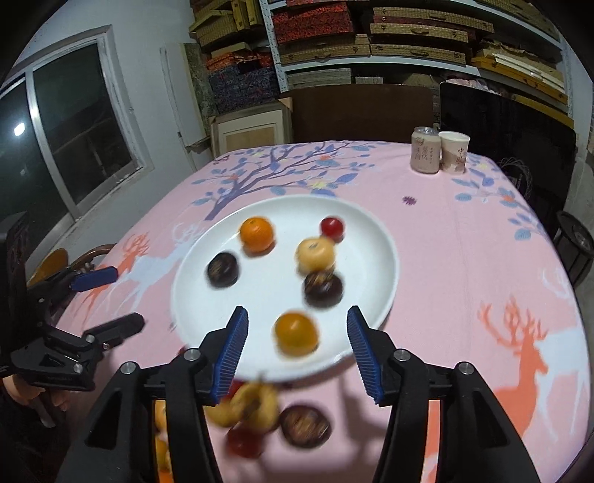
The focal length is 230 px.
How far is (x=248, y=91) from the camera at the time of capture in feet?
4.197

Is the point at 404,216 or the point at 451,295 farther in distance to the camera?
the point at 404,216

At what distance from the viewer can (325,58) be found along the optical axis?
36.64 inches

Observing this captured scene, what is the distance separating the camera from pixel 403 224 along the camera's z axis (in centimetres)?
30.4

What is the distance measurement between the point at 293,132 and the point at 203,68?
942mm

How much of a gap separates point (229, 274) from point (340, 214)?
0.534 ft

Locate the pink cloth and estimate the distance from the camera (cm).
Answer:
[464,242], 25.4 cm

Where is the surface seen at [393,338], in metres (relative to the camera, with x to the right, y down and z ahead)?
(0.089, 0.080, 0.191)

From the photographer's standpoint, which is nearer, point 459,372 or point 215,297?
point 459,372

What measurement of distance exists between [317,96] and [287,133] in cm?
30.2

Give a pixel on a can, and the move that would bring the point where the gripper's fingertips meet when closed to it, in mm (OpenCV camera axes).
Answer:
(424, 155), offset (253, -234, 252)

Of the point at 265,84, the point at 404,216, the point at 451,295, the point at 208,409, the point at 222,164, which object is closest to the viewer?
the point at 208,409

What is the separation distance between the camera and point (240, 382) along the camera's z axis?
0.540ft

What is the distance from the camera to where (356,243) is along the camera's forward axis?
273 millimetres

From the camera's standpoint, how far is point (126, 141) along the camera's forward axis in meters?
1.009

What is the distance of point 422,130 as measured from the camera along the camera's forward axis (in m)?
0.366

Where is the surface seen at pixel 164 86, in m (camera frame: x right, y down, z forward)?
(-0.888, -1.105, 1.010)

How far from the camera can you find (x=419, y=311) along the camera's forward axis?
204 mm

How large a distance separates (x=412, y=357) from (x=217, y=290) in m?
0.238
